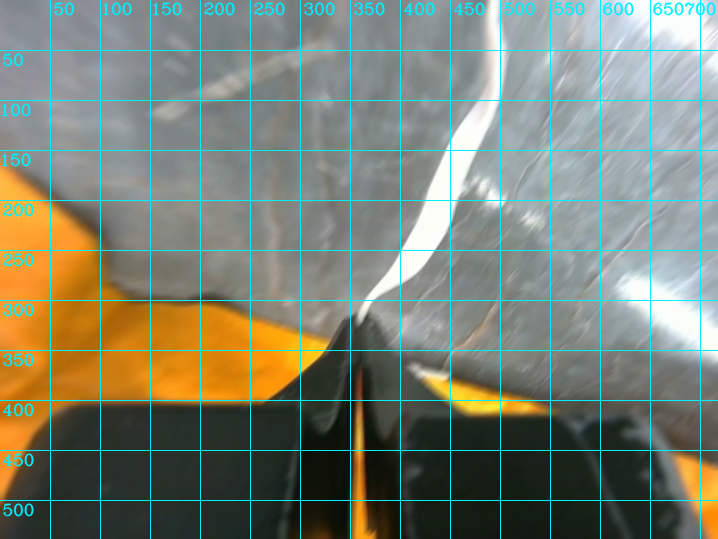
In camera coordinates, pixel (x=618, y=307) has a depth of seven inches.
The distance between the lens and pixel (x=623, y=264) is seven inches.
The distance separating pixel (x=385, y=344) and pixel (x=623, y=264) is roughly four inches.
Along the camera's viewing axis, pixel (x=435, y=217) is seven inches out.
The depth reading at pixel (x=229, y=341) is seven inches.
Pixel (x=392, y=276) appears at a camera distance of seven inches.
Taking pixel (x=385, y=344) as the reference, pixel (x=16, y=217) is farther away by two inches.
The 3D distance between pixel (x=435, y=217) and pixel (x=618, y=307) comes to three inches.
